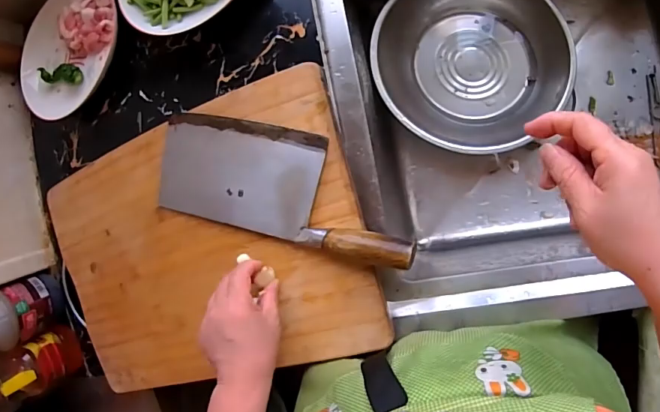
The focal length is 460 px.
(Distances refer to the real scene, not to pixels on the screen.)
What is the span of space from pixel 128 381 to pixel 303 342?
0.29m

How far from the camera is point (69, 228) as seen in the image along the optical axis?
0.58m

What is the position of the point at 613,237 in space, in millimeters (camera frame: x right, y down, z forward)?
(158, 11, 226)

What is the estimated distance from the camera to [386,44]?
2.225 ft

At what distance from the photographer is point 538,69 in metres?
0.62

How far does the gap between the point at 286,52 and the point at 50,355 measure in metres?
0.51

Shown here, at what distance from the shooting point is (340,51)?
19.41 inches

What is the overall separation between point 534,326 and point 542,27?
1.424ft

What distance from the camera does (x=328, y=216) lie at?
0.47 m

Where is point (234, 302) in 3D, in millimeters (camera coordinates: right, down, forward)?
(-88, 86, 411)

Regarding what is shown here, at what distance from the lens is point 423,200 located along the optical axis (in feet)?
2.25

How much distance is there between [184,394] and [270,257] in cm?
32.9

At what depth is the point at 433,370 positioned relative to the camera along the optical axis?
0.36 metres

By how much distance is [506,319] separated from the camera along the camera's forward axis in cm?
46.5

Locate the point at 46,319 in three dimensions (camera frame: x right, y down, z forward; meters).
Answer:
(-0.419, 0.139, 0.571)

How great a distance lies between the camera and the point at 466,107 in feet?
2.15
